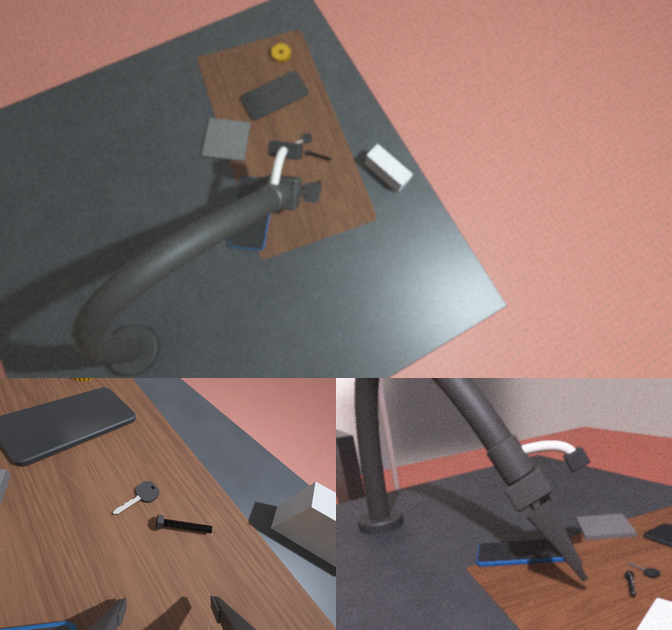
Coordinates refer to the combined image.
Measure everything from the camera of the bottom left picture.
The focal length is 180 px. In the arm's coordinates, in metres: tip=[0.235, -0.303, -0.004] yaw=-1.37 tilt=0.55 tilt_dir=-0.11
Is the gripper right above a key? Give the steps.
Key: at (141, 495)
Going straight down, the gripper lands at: (164, 602)
Offset right in the picture ≈ -0.023 m
Offset up in the picture ≈ 0.094 m
Picture right, in the arm's axes = (cos(yaw), sin(yaw)) = (cos(-1.37), sin(-1.37)) = (0.199, -0.980)
Picture up, in the arm's axes = (-sin(yaw), cos(yaw)) = (0.980, 0.199)
Move = offset right × picture right + offset up × picture up = -0.023 × (0.199, -0.980) + 0.094 × (0.980, 0.199) = (0.088, 0.041) m
Target = tip + move = (0.235, -0.303) + (0.088, 0.041) = (0.323, -0.262) m
Length of the move = √(0.088² + 0.041²) = 0.097 m
Lined up (within 0.02 m)? 0.097 ≥ 0.02, so no
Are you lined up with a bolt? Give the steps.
Bolt: at (181, 525)
Going straight down, the gripper lands at: (164, 602)
Offset right in the picture ≈ 0.016 m
Offset up in the picture ≈ 0.062 m
Picture right, in the arm's axes = (cos(yaw), sin(yaw)) = (cos(-1.37), sin(-1.37)) = (0.199, -0.980)
Picture up, in the arm's axes = (-sin(yaw), cos(yaw)) = (0.980, 0.199)
Move = offset right × picture right + offset up × picture up = 0.016 × (0.199, -0.980) + 0.062 × (0.980, 0.199) = (0.064, -0.003) m
Target = tip + move = (0.235, -0.303) + (0.064, -0.003) = (0.299, -0.306) m
Length of the move = √(0.064² + (-0.003)²) = 0.064 m
Lined up (within 0.02 m)? 0.064 ≥ 0.02, so no
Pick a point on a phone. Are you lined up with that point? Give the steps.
Phone: at (62, 424)
Going straight down, the gripper lands at: (164, 602)
Offset right in the picture ≈ -0.114 m
Offset up in the picture ≈ 0.174 m
Picture right, in the arm's axes = (cos(yaw), sin(yaw)) = (cos(-1.37), sin(-1.37)) = (0.199, -0.980)
Picture up, in the arm's axes = (-sin(yaw), cos(yaw)) = (0.980, 0.199)
Move = offset right × picture right + offset up × picture up = -0.114 × (0.199, -0.980) + 0.174 × (0.980, 0.199) = (0.148, 0.146) m
Target = tip + move = (0.235, -0.303) + (0.148, 0.146) = (0.383, -0.157) m
Length of the move = √(0.148² + 0.146²) = 0.208 m
Lined up (within 0.02 m)? 0.208 ≥ 0.02, so no
